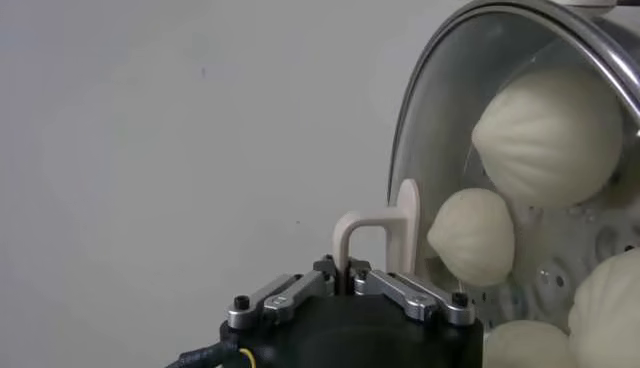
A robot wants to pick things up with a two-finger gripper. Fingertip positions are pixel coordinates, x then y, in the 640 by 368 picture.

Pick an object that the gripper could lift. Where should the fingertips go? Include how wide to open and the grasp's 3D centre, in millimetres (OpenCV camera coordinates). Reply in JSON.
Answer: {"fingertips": [[524, 211], [551, 59]], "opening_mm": 88, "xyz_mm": [127, -29, 192]}

